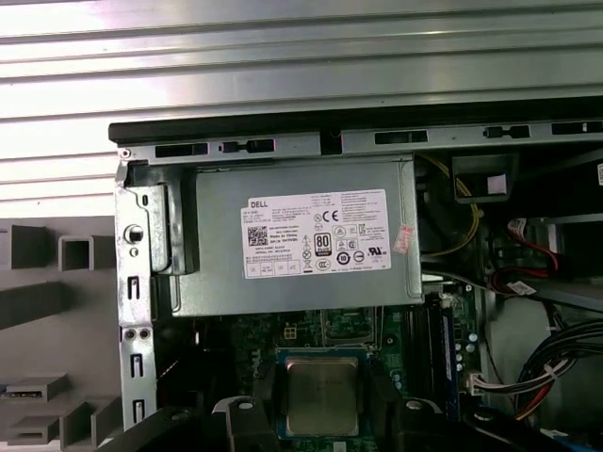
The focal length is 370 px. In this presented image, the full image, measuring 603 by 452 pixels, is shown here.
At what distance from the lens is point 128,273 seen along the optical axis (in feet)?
0.603

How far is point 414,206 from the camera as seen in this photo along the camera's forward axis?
0.651 ft

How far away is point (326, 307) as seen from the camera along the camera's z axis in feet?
0.647

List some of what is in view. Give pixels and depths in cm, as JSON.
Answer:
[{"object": "power supply", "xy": [301, 236], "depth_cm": 19.8}, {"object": "cpu", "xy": [322, 396], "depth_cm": 14.9}]

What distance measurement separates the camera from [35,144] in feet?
1.180

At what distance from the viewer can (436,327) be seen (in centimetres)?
32.9

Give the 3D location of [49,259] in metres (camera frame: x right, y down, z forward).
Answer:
(-0.239, 0.027, 0.349)

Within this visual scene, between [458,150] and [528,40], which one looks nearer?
[458,150]

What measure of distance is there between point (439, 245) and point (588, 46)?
0.814 ft

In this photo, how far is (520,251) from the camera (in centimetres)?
34.2

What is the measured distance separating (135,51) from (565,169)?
0.382m

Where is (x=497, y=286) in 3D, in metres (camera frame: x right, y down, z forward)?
(0.168, 0.048, 0.317)

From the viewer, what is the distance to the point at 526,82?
361 mm

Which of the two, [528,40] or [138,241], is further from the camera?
[528,40]

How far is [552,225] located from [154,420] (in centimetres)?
29.7

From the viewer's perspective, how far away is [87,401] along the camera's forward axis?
33.8 centimetres

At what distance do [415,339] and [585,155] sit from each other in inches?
7.64

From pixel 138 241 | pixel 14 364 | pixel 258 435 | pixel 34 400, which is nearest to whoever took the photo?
pixel 258 435
